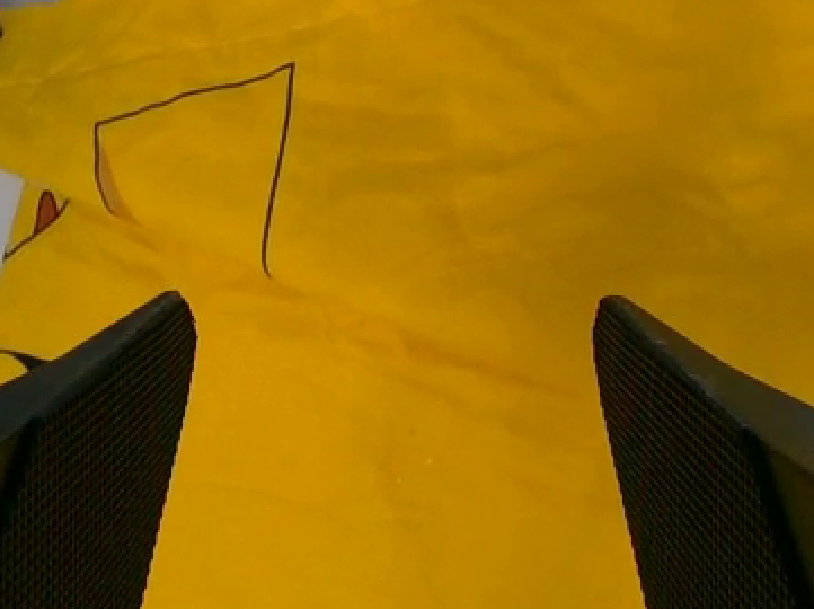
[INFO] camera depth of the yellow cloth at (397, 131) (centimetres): 34
